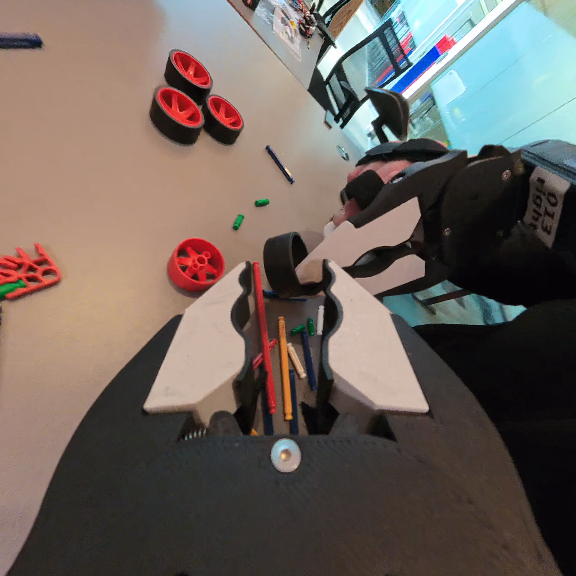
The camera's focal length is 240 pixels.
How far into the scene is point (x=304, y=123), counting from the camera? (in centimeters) Point (x=304, y=123) sits about 39.9 cm away.
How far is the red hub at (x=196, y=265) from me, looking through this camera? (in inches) 7.0 in from the camera.
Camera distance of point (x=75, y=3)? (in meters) It's 0.204 m away.
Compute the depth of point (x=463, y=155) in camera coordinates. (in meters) Point (x=463, y=155) sits about 0.137 m away.
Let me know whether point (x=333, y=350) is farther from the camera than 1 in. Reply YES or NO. YES.
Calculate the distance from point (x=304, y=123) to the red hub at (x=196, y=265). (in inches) Roughly 13.8 in in a straight line.
